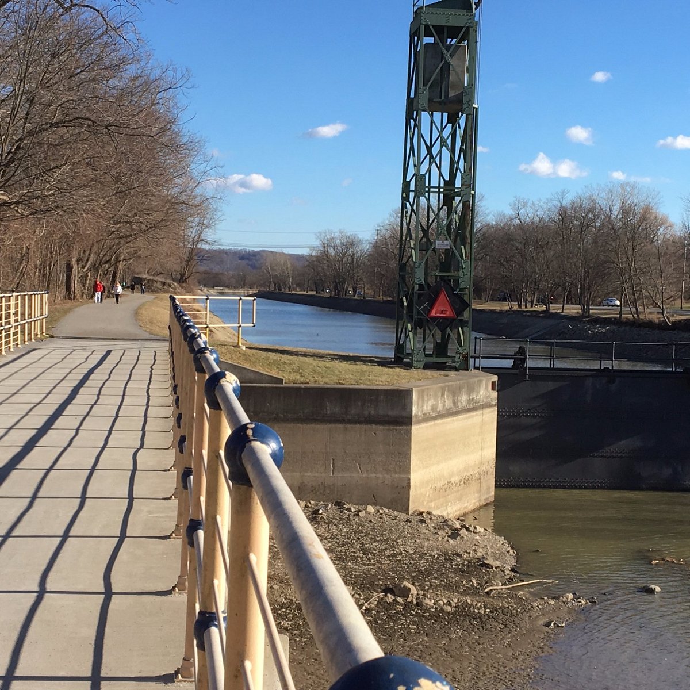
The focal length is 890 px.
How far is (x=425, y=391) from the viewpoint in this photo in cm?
1925

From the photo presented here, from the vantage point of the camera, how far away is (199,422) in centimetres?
455

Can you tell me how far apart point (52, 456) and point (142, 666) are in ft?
15.8

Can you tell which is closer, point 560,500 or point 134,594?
point 134,594

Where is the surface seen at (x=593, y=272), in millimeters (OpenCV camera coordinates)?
(21629, -6326, 77438)

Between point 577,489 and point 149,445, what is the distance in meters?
17.9

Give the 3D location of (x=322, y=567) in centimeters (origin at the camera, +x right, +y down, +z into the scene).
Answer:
(-3, 33, 131)

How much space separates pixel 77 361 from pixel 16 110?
5797 millimetres

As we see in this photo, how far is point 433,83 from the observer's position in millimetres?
23172

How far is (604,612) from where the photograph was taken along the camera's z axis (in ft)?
45.7

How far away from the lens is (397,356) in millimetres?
23672

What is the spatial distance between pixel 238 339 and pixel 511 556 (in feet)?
28.6

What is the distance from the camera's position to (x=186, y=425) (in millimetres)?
6348

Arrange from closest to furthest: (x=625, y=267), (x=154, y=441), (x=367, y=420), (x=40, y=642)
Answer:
(x=40, y=642), (x=154, y=441), (x=367, y=420), (x=625, y=267)

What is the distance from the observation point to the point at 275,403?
1856cm

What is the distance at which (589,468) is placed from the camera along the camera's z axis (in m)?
24.7

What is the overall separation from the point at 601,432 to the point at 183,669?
889 inches

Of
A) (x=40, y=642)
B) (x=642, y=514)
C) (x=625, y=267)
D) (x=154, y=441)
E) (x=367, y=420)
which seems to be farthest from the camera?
(x=625, y=267)

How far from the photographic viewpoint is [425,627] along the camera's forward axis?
11555mm

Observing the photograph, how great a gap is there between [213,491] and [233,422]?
976mm

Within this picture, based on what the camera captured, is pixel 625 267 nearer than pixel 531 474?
No

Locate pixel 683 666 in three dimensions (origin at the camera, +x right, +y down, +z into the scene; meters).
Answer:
(4.69, 4.45, 12.31)

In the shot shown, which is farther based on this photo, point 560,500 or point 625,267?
point 625,267
